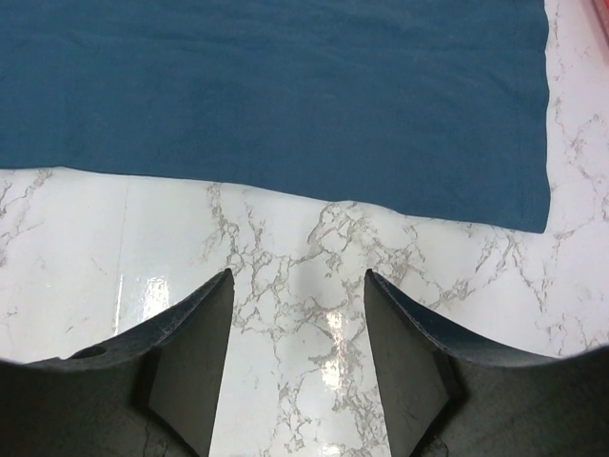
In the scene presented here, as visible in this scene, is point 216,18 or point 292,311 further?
point 216,18

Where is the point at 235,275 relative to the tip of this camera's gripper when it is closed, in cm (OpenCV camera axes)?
(-4.3, 1.0, 9.8)

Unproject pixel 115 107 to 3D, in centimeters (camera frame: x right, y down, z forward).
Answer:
(-13.2, -8.6, 25.9)

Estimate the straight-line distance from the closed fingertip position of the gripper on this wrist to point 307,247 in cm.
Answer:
10.5

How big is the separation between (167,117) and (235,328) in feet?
0.503

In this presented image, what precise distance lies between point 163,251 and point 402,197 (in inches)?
6.60

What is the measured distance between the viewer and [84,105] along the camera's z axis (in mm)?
258

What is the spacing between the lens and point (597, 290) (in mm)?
260

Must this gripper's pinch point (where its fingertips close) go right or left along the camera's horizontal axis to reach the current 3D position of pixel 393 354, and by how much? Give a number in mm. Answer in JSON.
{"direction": "right", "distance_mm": 27}

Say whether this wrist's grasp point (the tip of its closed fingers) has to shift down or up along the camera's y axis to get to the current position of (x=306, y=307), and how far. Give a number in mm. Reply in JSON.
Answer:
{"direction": "down", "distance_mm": 31}

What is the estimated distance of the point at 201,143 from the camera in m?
0.259

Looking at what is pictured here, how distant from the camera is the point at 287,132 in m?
0.263

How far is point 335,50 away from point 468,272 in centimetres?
18.8

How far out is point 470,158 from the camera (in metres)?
0.267

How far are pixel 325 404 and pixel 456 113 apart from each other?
0.224 metres

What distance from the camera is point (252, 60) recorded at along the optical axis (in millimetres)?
272

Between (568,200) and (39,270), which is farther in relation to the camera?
(568,200)

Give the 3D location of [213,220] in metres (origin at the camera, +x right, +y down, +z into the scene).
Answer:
(-0.060, -0.006, 0.252)

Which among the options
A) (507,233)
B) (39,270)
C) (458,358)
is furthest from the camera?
(507,233)

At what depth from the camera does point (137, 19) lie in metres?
0.272

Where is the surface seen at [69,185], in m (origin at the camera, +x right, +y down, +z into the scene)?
(-0.158, -0.030, 0.251)

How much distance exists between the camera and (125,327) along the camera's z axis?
0.779 ft

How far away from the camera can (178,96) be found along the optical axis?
0.264 meters

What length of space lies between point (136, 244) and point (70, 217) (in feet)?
0.158

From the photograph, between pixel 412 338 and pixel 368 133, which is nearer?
pixel 412 338

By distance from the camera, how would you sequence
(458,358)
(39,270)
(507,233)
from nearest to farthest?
(458,358) → (39,270) → (507,233)

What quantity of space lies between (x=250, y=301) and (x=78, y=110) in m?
0.179
